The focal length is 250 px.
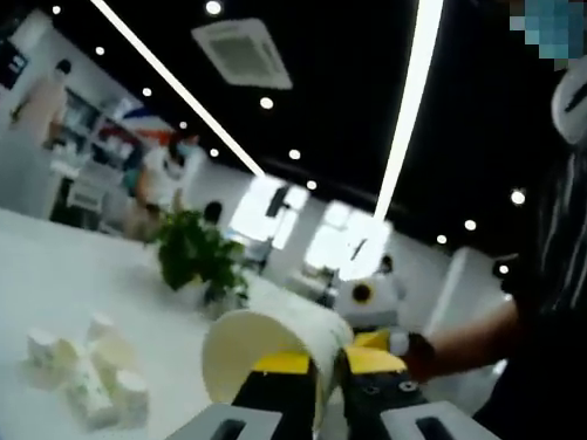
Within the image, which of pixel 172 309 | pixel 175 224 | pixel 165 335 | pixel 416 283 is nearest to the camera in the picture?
pixel 165 335

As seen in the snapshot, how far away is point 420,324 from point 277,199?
4.42m

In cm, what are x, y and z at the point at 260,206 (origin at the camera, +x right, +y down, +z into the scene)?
(-78.9, -32.7, 598.4)

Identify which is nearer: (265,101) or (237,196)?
(265,101)

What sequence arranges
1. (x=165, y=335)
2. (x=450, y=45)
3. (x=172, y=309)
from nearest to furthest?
1. (x=165, y=335)
2. (x=172, y=309)
3. (x=450, y=45)

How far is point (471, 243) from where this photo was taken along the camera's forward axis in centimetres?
432.2

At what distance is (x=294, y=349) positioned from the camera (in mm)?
98

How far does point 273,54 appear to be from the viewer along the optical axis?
6.235 ft

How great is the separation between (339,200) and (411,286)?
2.65 m

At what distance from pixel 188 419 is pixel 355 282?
14.46 inches

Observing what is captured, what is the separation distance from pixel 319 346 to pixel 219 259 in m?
0.72

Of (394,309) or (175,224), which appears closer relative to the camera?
(394,309)

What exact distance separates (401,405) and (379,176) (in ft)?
15.43

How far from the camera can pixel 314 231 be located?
583.9cm

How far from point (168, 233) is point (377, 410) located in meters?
0.83

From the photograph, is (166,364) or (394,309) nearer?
(394,309)

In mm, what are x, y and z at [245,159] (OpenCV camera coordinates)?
(-1166, -1449, 5814)

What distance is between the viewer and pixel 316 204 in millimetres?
6024

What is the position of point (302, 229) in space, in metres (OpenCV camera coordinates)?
(0.223, 0.235, 5.902)

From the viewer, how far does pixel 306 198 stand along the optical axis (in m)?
6.13

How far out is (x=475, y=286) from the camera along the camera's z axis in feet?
12.98

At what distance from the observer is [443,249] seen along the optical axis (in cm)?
502.6

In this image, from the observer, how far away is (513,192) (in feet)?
7.96
